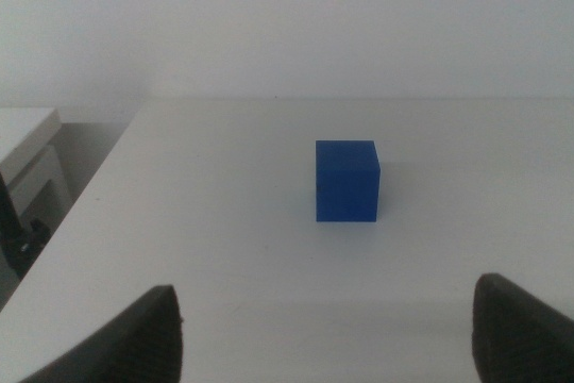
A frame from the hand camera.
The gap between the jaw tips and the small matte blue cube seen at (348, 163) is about 0.262 meters.
